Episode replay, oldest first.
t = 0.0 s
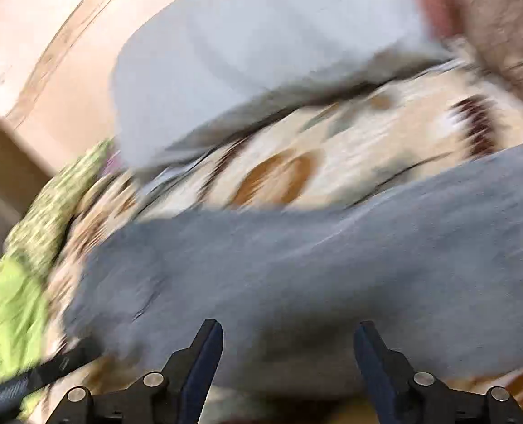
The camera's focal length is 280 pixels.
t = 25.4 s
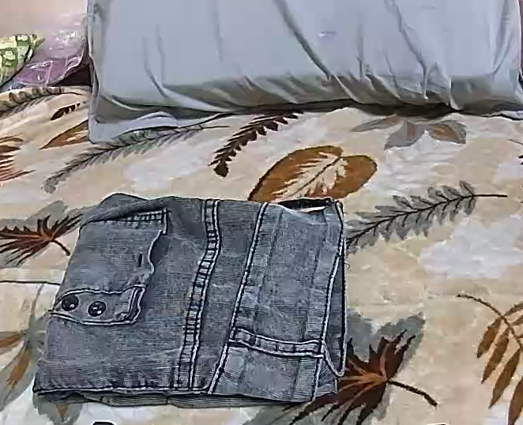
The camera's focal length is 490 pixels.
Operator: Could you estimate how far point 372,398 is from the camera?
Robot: 305 millimetres
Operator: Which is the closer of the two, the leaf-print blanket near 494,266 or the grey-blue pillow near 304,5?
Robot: the leaf-print blanket
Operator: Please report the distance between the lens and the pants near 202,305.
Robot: 381 millimetres
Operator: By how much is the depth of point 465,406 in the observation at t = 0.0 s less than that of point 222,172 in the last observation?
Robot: 544 millimetres
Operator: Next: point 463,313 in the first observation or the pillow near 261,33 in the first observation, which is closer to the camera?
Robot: point 463,313 in the first observation
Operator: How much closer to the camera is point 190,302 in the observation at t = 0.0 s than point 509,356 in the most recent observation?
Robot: 55 millimetres
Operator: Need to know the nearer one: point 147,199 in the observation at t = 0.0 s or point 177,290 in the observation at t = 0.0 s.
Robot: point 177,290 in the observation at t = 0.0 s
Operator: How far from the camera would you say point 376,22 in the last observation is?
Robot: 624 millimetres
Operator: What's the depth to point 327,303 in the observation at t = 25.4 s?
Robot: 363 millimetres
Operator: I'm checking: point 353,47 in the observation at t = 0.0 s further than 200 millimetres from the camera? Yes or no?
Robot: yes
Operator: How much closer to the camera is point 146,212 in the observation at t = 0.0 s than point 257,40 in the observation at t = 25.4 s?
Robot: 125 millimetres
